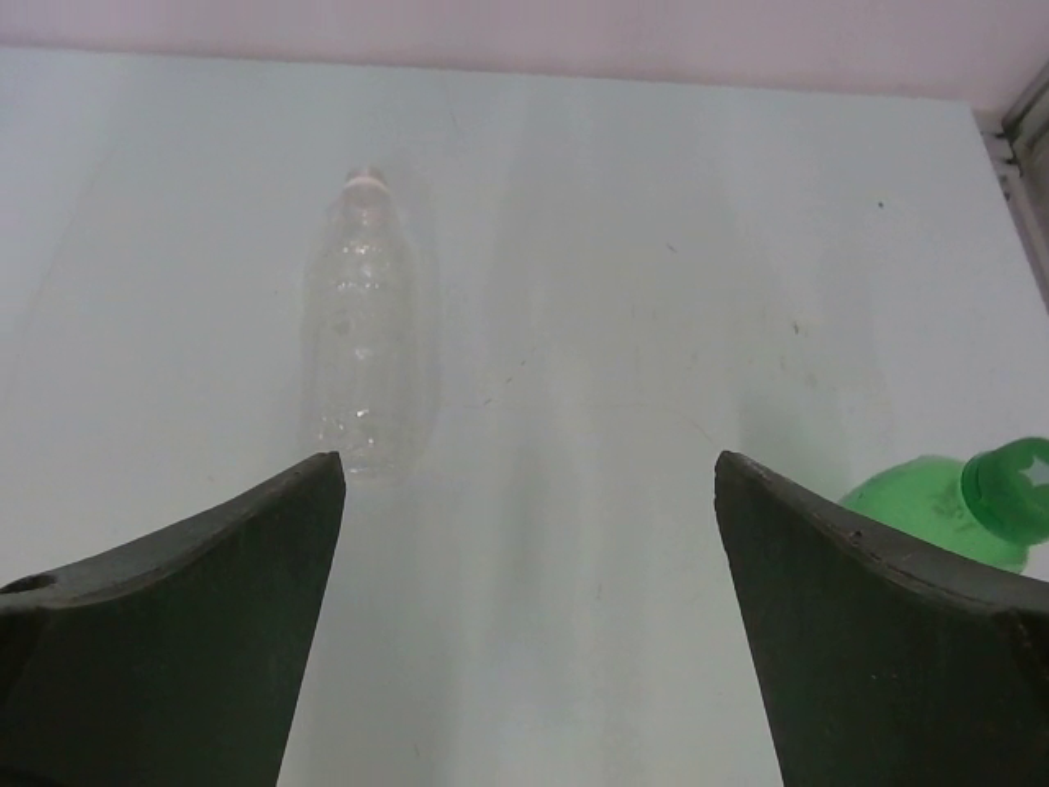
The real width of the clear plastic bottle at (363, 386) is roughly 71 mm.
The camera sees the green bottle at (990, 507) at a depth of 208 mm.
